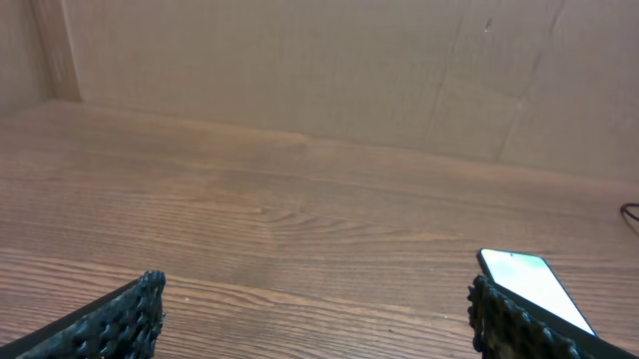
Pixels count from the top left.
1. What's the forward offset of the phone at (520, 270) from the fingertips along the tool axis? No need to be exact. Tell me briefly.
The phone at (520, 270): 8 in.
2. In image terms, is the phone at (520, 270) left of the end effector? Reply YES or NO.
NO.
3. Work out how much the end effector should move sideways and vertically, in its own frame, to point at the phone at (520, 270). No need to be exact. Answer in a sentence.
It's 9 in right and 7 in down.
